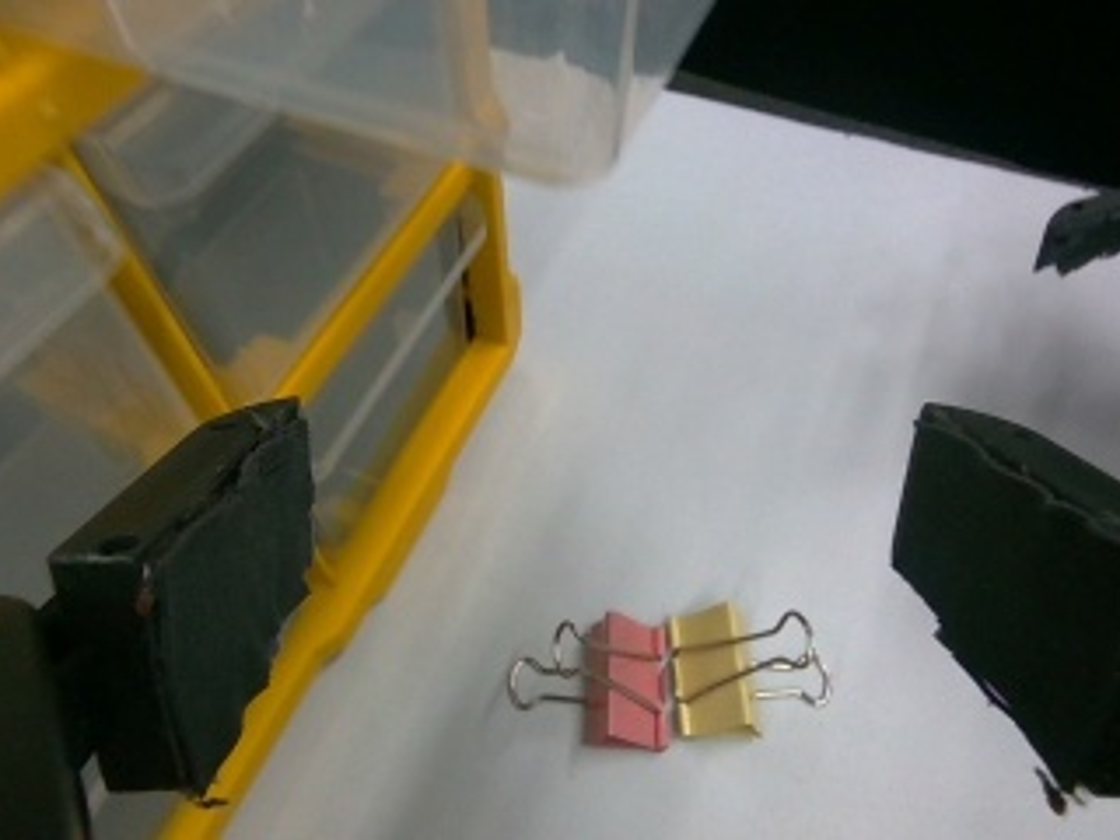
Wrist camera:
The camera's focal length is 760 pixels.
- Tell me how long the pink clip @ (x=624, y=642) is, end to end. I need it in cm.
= 4.1
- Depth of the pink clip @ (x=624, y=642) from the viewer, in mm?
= 260
